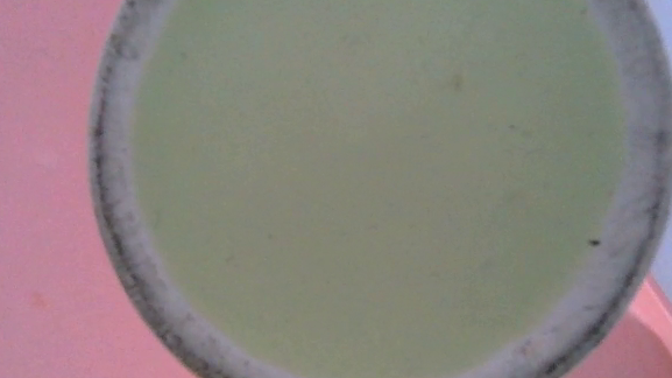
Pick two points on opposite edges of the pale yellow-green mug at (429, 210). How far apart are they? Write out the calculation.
Actual size ≈ 7.1 cm
Opposite edges: (97, 210), (665, 210)
Size in the image = 665 - 97 = 568 px
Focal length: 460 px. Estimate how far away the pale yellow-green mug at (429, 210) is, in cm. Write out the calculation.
Depth = focal length * actual size / size in the image = 460 * 7.1 / 568 = 5.8 cm
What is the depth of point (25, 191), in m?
0.15
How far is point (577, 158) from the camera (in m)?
0.06
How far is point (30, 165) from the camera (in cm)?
15.0
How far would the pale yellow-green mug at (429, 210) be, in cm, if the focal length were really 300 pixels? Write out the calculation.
Depth = focal length * actual size / size in the image = 300 * 7.1 / 568 = 3.8 cm
